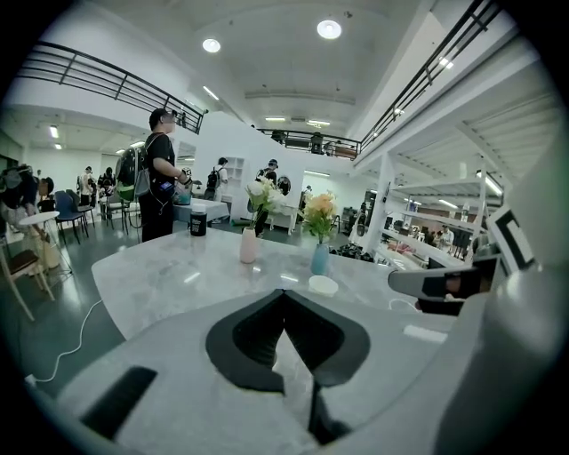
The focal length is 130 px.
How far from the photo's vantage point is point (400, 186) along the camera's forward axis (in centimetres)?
190.4

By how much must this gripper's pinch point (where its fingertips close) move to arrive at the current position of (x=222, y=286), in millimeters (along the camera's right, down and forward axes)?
(-178, 117, 219)

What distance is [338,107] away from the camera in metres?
4.040

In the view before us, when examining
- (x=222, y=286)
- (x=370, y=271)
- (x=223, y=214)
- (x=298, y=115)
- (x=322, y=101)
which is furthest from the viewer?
(x=298, y=115)

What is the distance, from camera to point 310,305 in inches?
3.04

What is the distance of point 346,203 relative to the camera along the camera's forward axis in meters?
5.113

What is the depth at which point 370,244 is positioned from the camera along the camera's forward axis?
258.5 cm

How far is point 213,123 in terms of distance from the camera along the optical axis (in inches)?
137.28

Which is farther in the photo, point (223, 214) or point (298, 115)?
point (298, 115)

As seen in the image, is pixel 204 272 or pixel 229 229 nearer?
pixel 204 272

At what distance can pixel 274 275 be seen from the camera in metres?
0.434

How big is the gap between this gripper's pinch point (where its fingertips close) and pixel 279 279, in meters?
0.332

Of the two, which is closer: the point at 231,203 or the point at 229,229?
the point at 229,229

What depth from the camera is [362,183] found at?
4897 millimetres

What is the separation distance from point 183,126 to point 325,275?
5.539 meters

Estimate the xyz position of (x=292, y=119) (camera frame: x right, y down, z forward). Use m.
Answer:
(0.311, -4.565, 4.967)

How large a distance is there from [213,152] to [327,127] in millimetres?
4617

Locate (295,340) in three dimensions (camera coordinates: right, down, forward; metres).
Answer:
(0.008, 0.088, 0.083)

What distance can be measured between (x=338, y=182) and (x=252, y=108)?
5014 mm

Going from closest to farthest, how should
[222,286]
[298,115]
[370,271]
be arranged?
[222,286]
[370,271]
[298,115]

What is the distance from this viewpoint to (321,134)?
4.615 metres

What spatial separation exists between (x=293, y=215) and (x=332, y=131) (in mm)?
4388

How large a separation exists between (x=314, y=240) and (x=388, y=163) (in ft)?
8.275

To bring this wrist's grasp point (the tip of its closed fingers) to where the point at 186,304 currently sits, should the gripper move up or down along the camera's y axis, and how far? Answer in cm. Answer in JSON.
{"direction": "down", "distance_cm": 12.8}

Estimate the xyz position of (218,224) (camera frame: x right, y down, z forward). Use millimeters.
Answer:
(-1707, 0, 3239)

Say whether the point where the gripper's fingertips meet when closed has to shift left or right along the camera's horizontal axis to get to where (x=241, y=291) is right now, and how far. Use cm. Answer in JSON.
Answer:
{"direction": "left", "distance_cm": 12.5}

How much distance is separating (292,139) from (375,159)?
3.301m
